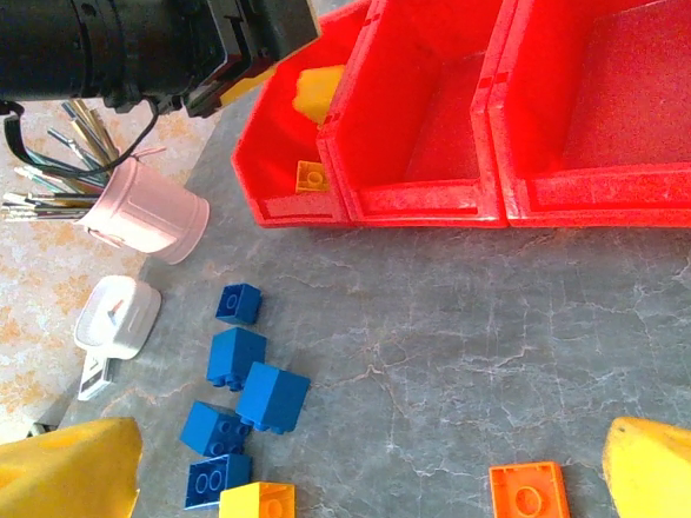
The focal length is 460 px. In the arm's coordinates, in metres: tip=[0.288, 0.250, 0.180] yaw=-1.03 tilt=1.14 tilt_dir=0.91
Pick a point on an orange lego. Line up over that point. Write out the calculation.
Orange lego: at (530, 506)
Going straight down, the gripper lands at: (598, 500)
Error right in the image ≈ -0.029 m
Error up in the image ≈ -0.001 m
Image right, in the arm's axes = (cos(yaw), sin(yaw)) = (cos(-1.03), sin(-1.03)) = (0.515, -0.857)
Image up, in the arm's axes = (-sin(yaw), cos(yaw)) = (0.857, 0.515)
Move = error right × image right + error up × image up = -0.029 × (0.515, -0.857) + (-0.001) × (0.857, 0.515) = (-0.016, 0.024) m
Target = tip + move = (0.288, 0.250) + (-0.016, 0.024) = (0.272, 0.274) m
Length of the move = √((-0.016)² + 0.024²) = 0.029 m
Lined up to begin with (within 0.02 m)? 0.029 ≥ 0.02, so no
